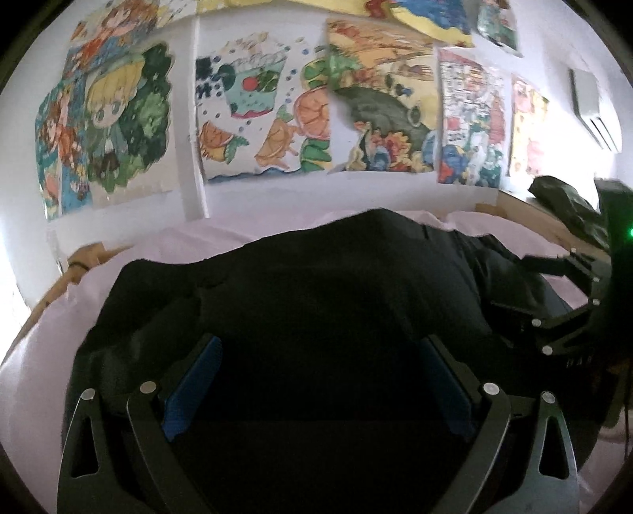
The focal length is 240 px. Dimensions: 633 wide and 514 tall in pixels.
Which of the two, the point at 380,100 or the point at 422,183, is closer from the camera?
the point at 380,100

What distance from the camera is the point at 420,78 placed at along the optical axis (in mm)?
391

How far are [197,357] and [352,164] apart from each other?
1.592 ft

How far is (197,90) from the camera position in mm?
333

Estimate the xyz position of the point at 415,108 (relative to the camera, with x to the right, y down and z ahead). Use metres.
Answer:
(0.221, -0.353, 0.427)

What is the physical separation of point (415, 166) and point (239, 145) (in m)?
0.391

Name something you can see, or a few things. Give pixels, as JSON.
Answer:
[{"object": "matt dark cloth garment", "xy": [336, 285]}]

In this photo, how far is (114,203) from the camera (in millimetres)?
399

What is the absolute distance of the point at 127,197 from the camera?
0.403 metres

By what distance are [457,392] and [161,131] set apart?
56.4 centimetres

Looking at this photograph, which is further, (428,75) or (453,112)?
(453,112)

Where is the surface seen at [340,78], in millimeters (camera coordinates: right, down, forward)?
(47, -375, 378)

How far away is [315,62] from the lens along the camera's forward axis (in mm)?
353

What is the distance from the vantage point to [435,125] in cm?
45.3

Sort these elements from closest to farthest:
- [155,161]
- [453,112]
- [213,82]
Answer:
[213,82] → [155,161] → [453,112]

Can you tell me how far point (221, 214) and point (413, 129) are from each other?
18.40 inches

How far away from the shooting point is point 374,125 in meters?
0.441

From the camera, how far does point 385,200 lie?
0.531 meters
